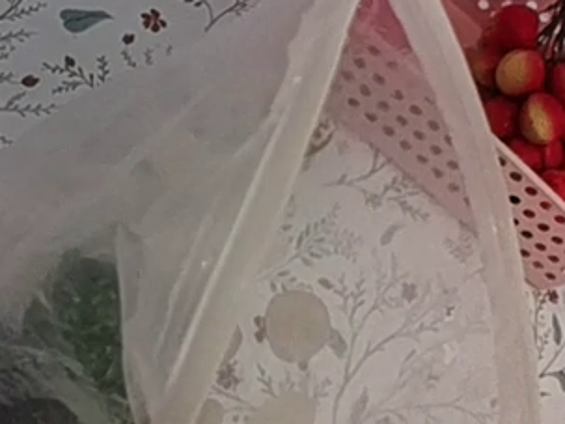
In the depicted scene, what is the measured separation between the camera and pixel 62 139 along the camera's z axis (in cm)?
32.5

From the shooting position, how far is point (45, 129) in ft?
1.06

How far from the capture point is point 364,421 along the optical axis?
35.9 cm

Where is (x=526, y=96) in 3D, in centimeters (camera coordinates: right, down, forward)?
(18.3, -7.9, 44.6)

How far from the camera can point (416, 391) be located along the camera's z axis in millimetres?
378

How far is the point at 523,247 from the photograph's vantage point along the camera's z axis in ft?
1.39

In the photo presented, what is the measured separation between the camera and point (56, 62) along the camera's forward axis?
34.3cm

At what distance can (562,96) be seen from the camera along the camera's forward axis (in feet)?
1.43

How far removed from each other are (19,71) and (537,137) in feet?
1.14

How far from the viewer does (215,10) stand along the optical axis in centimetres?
40.8

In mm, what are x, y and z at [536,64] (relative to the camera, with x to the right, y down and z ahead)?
(190, -101, 437)

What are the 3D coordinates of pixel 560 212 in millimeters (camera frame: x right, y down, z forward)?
(175, 4, 377)

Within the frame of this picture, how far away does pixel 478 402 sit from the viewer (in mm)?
389
